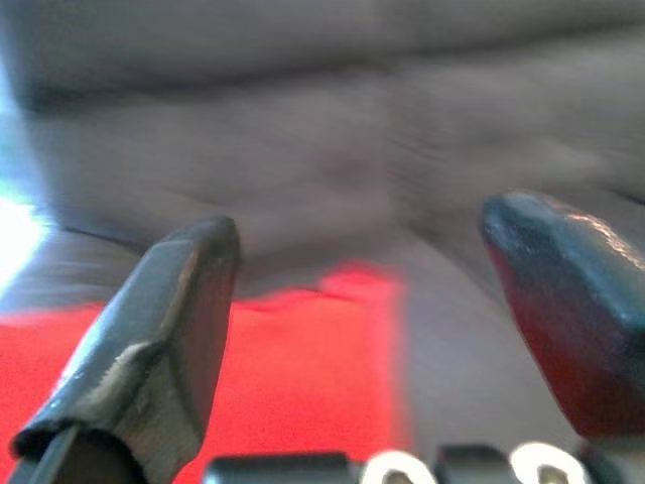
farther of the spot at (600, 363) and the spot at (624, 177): the spot at (624, 177)
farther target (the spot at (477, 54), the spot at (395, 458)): the spot at (477, 54)
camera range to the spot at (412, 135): 853 millimeters
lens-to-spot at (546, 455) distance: 61 millimeters
